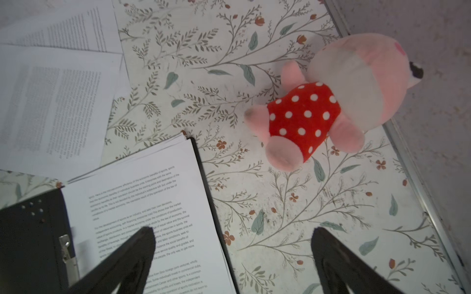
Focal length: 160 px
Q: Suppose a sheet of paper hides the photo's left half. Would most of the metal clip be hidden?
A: yes
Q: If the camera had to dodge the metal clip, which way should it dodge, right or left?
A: right
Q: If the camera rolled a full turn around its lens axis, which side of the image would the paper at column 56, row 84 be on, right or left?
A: left
